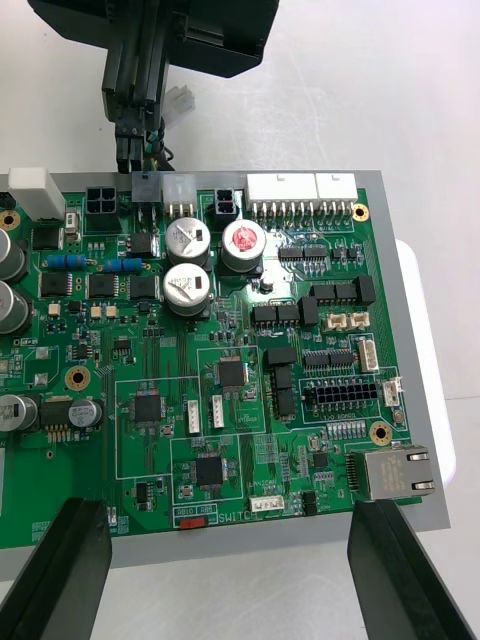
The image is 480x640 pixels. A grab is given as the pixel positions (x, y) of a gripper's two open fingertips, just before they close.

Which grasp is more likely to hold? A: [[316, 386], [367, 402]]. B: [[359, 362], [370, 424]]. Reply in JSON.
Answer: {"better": "B", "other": "finger_hits_object"}

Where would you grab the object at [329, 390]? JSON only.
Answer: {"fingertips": [[332, 363], [343, 427]]}

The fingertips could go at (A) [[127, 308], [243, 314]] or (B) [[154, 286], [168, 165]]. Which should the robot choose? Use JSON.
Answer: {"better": "A", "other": "finger_hits_object"}

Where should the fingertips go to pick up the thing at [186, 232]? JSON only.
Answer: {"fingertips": [[147, 232], [230, 314]]}

